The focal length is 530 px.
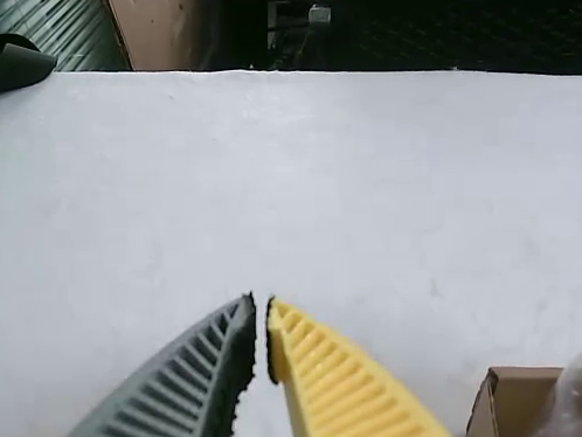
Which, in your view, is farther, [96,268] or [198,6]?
[198,6]

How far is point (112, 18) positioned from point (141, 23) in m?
0.105

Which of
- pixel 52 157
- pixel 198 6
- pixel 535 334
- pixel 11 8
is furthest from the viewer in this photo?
pixel 198 6

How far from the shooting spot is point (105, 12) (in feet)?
3.329

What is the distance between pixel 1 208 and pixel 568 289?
351 millimetres

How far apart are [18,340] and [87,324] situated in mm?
37

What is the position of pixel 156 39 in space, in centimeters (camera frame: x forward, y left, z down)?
(118.0, 29.8, -39.5)

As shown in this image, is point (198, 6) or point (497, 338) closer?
point (497, 338)

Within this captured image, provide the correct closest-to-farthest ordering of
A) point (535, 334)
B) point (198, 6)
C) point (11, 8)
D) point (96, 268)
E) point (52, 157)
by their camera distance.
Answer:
point (535, 334), point (96, 268), point (52, 157), point (11, 8), point (198, 6)

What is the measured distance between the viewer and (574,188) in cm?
30.8

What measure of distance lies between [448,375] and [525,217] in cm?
11.2

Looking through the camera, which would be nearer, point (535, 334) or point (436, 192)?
point (535, 334)

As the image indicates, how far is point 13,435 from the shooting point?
0.790ft

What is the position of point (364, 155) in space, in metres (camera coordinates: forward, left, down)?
(0.356, -0.049, -0.042)

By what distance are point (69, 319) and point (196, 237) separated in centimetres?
8.3

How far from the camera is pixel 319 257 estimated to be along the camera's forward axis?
0.970 feet

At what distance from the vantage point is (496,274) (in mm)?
272

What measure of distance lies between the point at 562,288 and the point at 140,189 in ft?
0.858

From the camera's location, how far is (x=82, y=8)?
1.017 meters

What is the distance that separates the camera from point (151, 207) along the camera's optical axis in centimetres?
34.5

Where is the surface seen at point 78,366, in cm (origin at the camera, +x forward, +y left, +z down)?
(26.3, 10.6, 7.4)

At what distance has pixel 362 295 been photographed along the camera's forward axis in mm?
273

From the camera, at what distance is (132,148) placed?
1.299 feet
